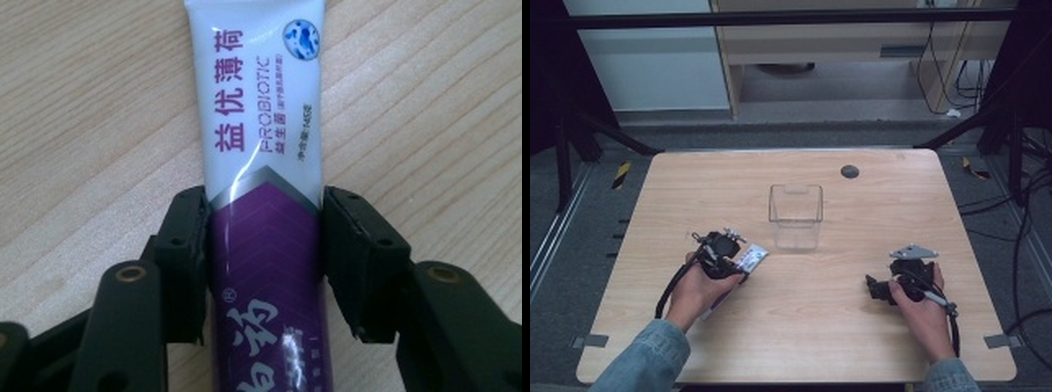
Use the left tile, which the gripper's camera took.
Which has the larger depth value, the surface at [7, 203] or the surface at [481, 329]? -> The surface at [7, 203]
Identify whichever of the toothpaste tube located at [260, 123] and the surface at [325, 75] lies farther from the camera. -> The surface at [325, 75]
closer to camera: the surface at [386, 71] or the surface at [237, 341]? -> The surface at [237, 341]
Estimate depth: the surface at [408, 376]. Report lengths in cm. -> About 7.1 centimeters
